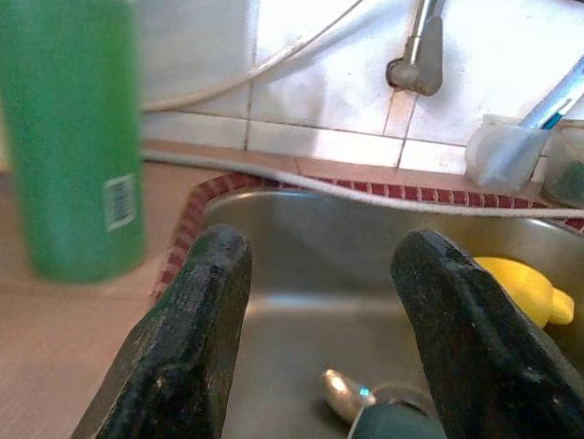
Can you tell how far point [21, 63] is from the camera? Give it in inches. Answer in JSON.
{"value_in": 5.8}

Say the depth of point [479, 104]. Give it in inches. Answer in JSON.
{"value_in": 17.5}

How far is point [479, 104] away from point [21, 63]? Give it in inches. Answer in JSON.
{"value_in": 17.7}

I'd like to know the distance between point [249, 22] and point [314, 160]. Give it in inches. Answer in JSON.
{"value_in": 6.2}

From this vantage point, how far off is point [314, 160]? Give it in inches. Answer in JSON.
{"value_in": 17.3}

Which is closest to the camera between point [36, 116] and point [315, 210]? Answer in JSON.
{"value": "point [36, 116]"}

